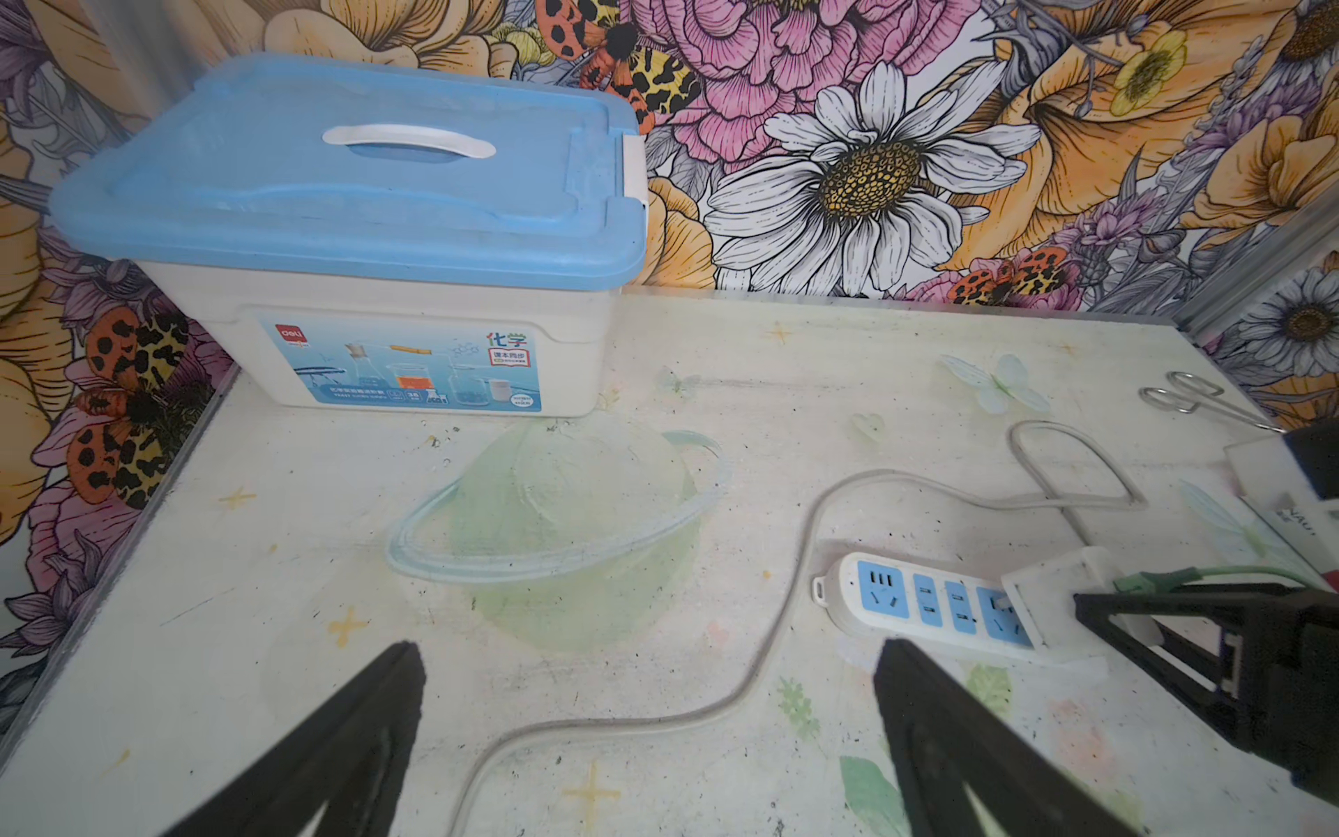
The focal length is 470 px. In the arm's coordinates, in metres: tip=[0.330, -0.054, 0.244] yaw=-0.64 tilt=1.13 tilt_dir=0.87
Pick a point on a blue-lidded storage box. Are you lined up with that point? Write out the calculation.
Blue-lidded storage box: pixel (347, 182)
Where the gripper would land if it went straight down: (607, 754)
Gap right in the image ≈ -0.189 m
Gap up in the image ≈ 0.273 m
Image right, in the arm's axes = (cos(yaw), sin(yaw)) = (cos(-0.64), sin(-0.64)) = (0.802, -0.597)
Image up, in the arm's axes = (-sin(yaw), cos(yaw)) = (0.597, 0.802)
Move = gap right × image right + gap up × image up = -0.189 × (0.802, -0.597) + 0.273 × (0.597, 0.802) = (0.011, 0.332) m
New position = tip + move = (0.330, -0.054) + (0.011, 0.332) = (0.341, 0.278) m
Distance to move = √(0.011² + 0.332²) = 0.332 m
Lined up (within 0.02 m)? 0.332 ≥ 0.02, so no
